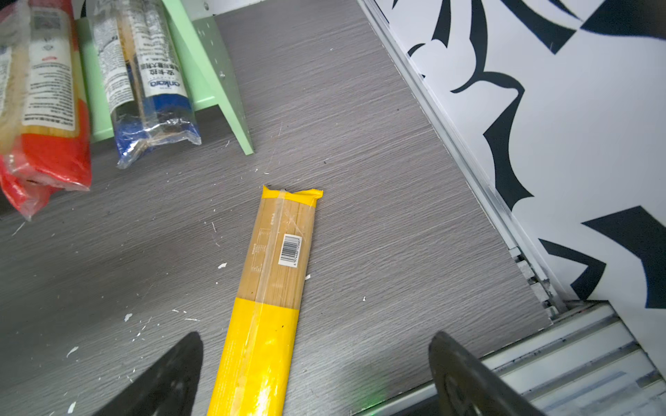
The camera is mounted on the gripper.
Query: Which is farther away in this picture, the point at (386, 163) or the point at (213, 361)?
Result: The farther one is the point at (386, 163).
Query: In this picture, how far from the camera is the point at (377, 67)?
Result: It's about 0.432 m away.
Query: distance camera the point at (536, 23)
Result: The point at (536, 23) sits about 0.265 m away.
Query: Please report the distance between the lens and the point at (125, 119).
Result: It's roughly 0.222 m from the lens.
